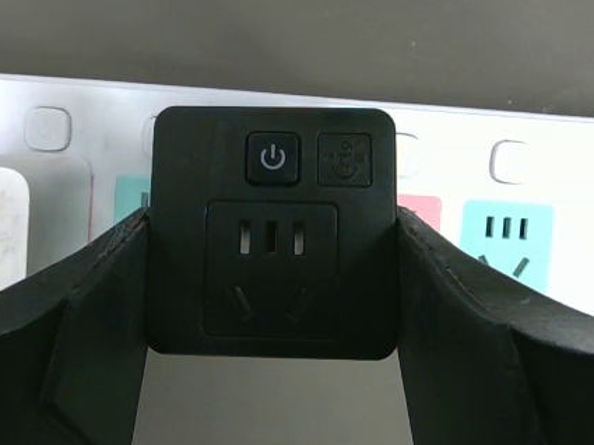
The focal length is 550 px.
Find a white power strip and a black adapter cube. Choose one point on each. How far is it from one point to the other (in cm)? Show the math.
White power strip: at (555, 199), depth ≈ 19.8 cm
Black adapter cube: at (276, 235), depth ≈ 12.2 cm
Offset in the image plane ≈ 10.3 cm
Depth offset = 19.8 - 12.2 = 7.6 cm
Straight-line distance = sqrt(offset in the image plane^2 + depth offset^2) = sqrt(10.3^2 + 7.6^2) = 12.8 cm
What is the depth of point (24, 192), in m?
0.139
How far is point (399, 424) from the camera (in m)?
0.232
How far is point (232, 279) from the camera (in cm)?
12.1
